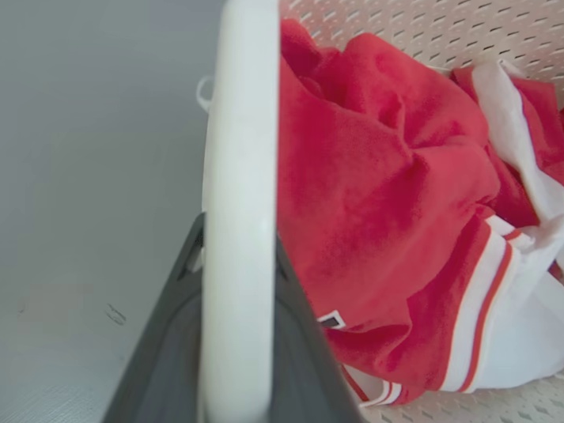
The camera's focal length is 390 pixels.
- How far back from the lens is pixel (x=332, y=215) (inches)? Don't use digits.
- Five inches.
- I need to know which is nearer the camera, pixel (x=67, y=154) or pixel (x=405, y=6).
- Pixel (x=405, y=6).
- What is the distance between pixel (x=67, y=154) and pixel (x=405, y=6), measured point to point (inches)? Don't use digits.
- Nine inches.
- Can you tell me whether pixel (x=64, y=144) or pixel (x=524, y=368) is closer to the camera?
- Pixel (x=524, y=368).
